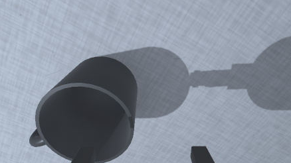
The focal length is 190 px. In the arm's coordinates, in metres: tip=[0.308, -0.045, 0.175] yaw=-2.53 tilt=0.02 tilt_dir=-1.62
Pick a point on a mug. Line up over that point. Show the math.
Mug: at (89, 110)
Going straight down, the gripper lands at: (144, 86)
Offset right in the image ≈ -0.069 m
Offset up in the image ≈ -0.029 m
Image right, in the arm's axes = (cos(yaw), sin(yaw)) = (cos(-2.53), sin(-2.53)) = (-0.819, -0.574)
Image up, in the arm's axes = (-sin(yaw), cos(yaw)) = (0.574, -0.819)
Move = offset right × image right + offset up × image up = -0.069 × (-0.819, -0.574) + (-0.029) × (0.574, -0.819) = (0.040, 0.063) m
Target = tip + move = (0.308, -0.045) + (0.040, 0.063) = (0.348, 0.018) m
Length of the move = √(0.040² + 0.063²) = 0.075 m
Lined up before moving (within 0.02 m)? 0.075 ≥ 0.02, so no
